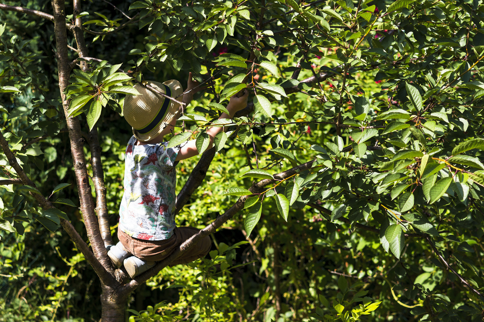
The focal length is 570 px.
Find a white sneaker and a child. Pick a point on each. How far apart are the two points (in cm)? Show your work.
White sneaker: at (137, 266), depth ≈ 216.8 cm
Child: at (155, 179), depth ≈ 215.0 cm
Gap across the image ≈ 34.0 cm
Depth gap = 216.8 - 215.0 = 1.8 cm
Straight-line distance = √(gap across the image² + depth gap²) = √(34.0² + 1.8²) = 34.0 cm
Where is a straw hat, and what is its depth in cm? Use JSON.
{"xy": [151, 108], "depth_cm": 214.0}
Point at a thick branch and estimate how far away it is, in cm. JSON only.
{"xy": [210, 228], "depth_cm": 206.2}
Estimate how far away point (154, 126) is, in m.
2.17
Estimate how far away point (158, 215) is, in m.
2.17
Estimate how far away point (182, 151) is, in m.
2.09
